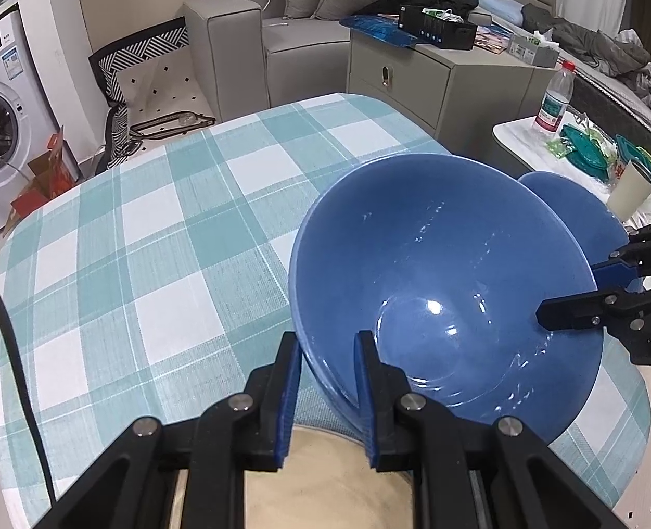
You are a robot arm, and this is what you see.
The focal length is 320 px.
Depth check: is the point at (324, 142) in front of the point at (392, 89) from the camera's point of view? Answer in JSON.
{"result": true}
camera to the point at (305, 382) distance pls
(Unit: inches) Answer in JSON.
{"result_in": 9.4}
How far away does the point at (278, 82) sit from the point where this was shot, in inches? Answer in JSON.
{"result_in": 39.4}
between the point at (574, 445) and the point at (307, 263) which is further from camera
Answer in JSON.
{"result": "point at (574, 445)"}
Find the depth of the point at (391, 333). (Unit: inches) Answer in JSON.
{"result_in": 7.6}
